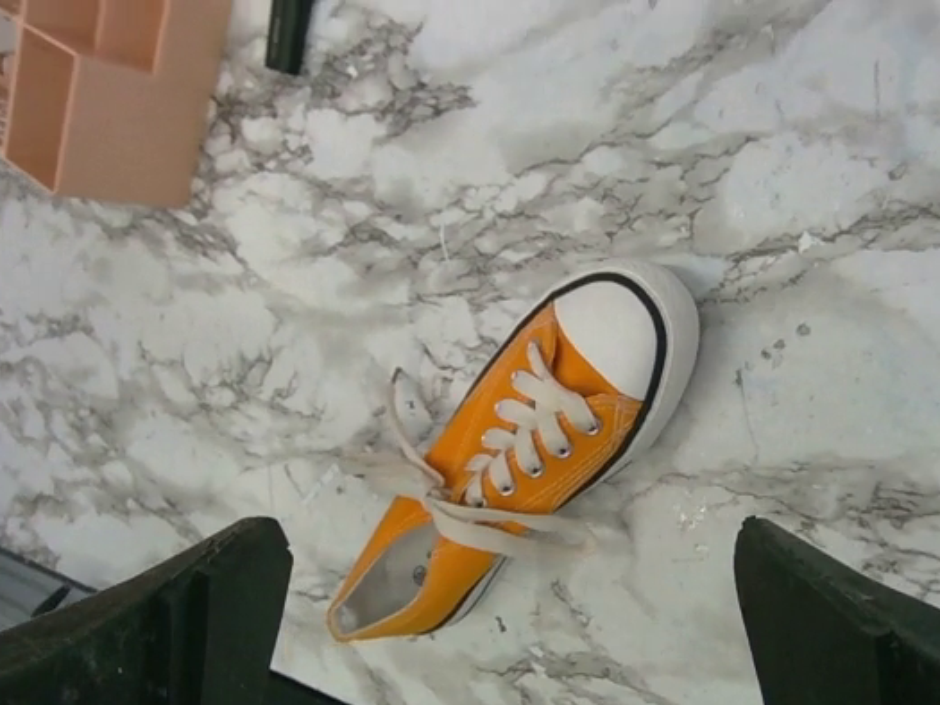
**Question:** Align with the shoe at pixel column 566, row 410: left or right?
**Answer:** Confirmed: right.

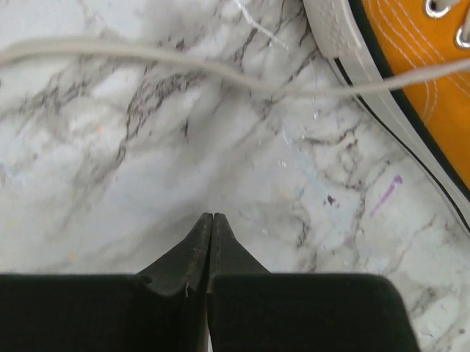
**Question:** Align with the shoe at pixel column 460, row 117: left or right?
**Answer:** Confirmed: right.

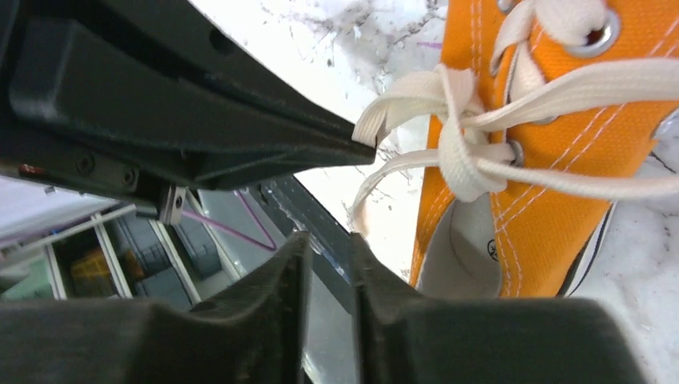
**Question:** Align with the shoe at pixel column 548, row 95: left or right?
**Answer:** Confirmed: right.

